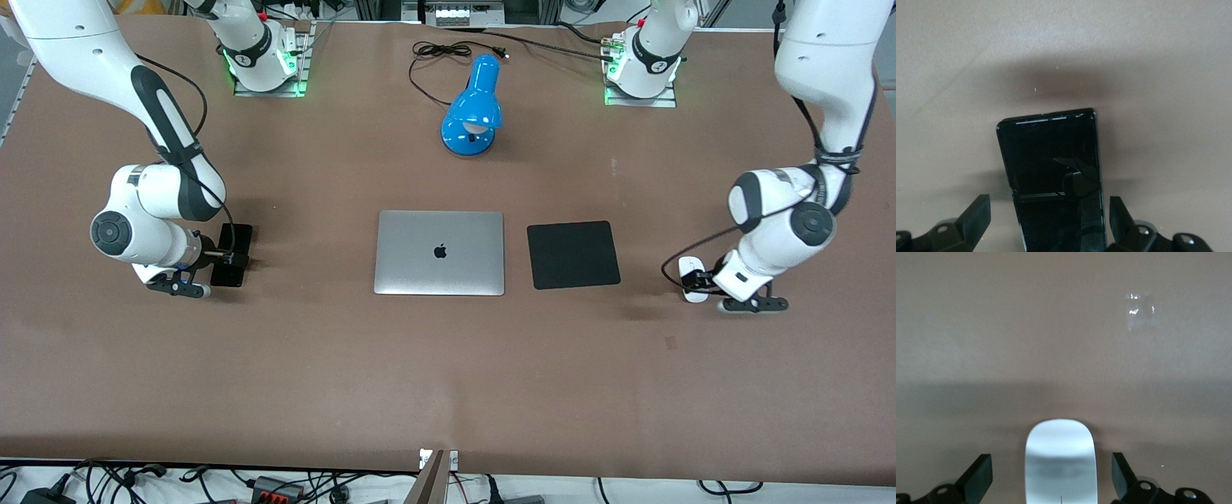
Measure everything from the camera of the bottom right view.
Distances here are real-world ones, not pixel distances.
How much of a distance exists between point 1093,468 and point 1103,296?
151mm

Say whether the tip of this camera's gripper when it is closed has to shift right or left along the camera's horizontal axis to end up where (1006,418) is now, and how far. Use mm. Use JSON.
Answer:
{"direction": "left", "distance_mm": 45}

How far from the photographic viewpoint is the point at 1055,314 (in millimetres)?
180

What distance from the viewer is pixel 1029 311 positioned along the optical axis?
181 mm

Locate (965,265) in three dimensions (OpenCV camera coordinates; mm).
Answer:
(-89, -103, 180)

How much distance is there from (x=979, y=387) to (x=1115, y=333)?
13.2 cm

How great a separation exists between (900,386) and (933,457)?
7.3 centimetres

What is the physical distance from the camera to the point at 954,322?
0.183 metres

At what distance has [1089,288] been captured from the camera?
0.178m

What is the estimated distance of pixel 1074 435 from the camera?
7.04 inches

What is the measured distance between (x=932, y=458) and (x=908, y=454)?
0.079ft

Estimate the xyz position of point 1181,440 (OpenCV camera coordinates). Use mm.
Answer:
(105, 54, 183)

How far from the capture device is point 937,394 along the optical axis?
0.188 metres

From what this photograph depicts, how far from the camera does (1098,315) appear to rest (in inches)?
7.05

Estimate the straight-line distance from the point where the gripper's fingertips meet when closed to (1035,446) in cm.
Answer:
2.2

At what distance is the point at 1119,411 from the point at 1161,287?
11.5 centimetres

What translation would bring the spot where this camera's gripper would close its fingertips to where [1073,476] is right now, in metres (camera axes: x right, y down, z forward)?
(0.017, 0.022, 0.013)

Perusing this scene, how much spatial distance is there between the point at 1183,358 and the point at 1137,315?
56mm

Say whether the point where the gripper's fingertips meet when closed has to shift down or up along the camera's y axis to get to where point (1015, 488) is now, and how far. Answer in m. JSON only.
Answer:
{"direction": "down", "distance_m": 0.040}

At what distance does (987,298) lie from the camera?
181mm

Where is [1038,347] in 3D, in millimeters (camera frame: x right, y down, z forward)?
(-24, -29, 182)

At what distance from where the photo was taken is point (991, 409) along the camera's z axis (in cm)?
18.7
